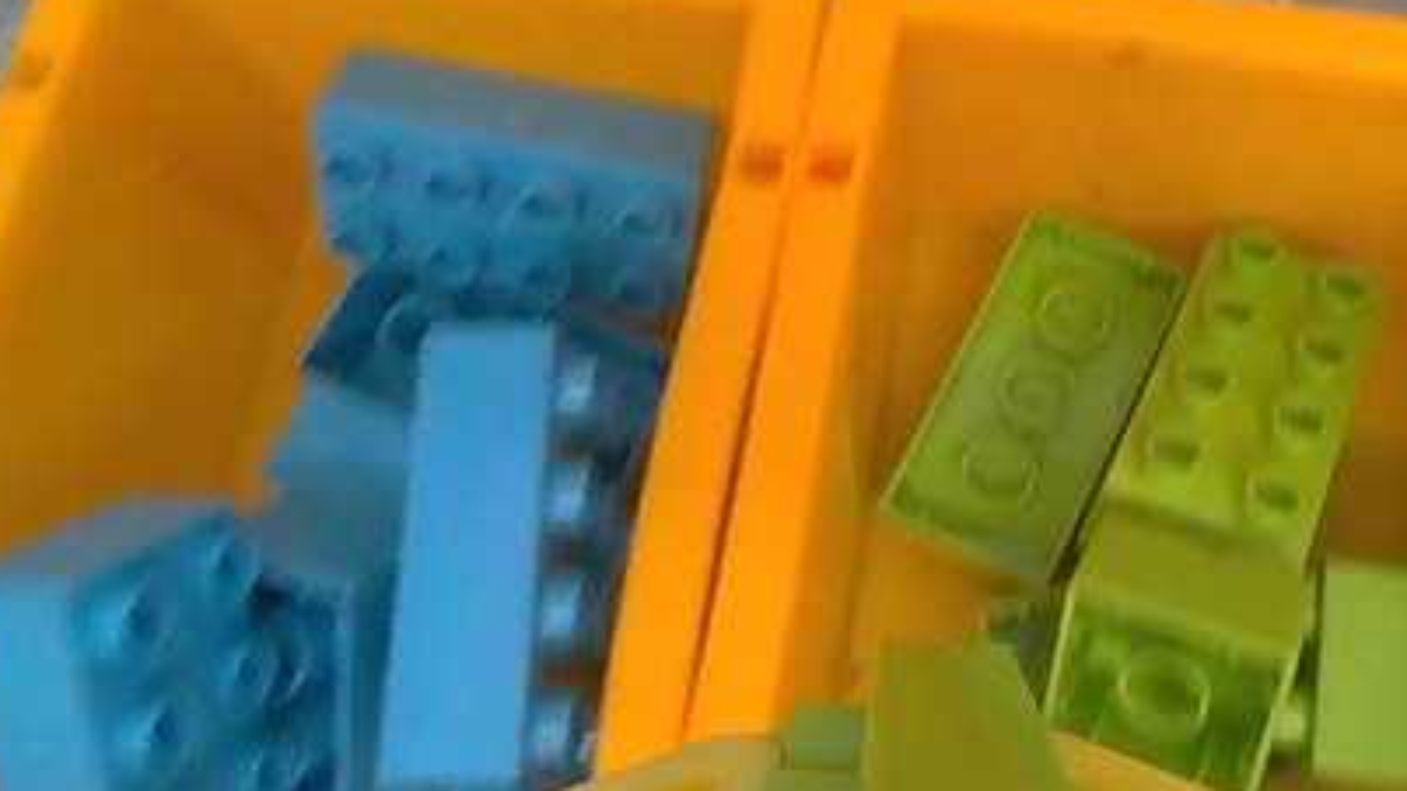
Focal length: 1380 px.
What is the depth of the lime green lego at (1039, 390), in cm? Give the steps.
True span ≈ 6.3 cm
Opposite edges: (962, 550), (1113, 239)
Span in pixels = √((1113 - 962)² + (550 - 239)²) = 346 px
Distance from the camera = focal length · true span / span in pixels = 1380 · 6.3 / 346 = 25.1 cm
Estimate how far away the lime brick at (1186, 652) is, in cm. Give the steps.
True span ≈ 3.3 cm
Opposite edges: (1064, 612), (1289, 687)
Span in pixels = √((1289 - 1064)² + (687 - 612)²) = 237 px
Distance from the camera = focal length · true span / span in pixels = 1380 · 3.3 / 237 = 19.2 cm
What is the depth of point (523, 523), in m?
0.189
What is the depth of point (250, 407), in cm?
26.2
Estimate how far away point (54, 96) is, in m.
0.202
